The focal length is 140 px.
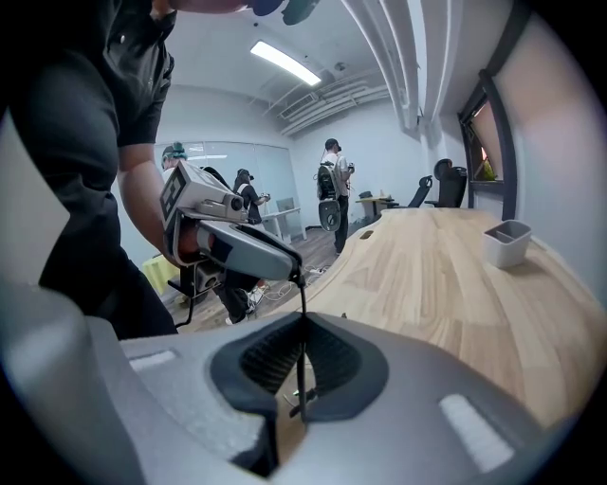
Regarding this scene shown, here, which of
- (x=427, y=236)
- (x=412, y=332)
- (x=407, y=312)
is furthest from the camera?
(x=427, y=236)

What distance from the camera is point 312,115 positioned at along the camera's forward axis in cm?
256.2

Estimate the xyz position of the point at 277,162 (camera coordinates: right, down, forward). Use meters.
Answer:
(-0.673, -2.001, 3.330)

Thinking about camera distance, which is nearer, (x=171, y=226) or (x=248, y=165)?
(x=171, y=226)

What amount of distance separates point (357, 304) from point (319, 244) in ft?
9.107

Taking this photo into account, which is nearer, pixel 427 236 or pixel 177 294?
pixel 427 236

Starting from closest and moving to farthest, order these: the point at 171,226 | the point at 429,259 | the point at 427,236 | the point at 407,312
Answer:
the point at 171,226, the point at 407,312, the point at 429,259, the point at 427,236

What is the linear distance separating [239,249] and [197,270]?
3.12 inches

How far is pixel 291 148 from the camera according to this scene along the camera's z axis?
141.73 inches

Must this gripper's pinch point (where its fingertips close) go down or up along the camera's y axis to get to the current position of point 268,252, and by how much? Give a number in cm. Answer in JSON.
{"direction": "up", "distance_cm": 4.3}

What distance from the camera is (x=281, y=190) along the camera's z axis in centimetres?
353.8

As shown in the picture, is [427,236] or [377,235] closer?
[427,236]

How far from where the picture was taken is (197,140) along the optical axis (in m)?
1.878

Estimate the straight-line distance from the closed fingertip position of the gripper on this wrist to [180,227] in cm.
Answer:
14.0

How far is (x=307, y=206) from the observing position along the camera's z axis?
4.043 meters

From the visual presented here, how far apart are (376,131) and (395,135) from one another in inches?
16.05

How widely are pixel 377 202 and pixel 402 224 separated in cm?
223.3

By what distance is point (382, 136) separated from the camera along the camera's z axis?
7.657 ft

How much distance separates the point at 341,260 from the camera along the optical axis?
396 millimetres

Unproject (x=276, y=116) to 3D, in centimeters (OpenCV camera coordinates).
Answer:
(-72.8, -332.8, 303.6)

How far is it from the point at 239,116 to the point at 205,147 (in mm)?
1110

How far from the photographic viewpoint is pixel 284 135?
10.954 ft

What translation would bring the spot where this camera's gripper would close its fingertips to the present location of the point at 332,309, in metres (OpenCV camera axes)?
(0.056, 0.065, 0.124)

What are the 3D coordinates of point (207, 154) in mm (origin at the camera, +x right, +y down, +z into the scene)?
(-1763, -1575, 2073)

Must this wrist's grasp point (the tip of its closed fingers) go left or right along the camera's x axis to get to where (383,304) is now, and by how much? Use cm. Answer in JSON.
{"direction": "right", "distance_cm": 14.0}

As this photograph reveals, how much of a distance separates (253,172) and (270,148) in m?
0.880

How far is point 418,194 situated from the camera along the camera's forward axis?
5.464 feet
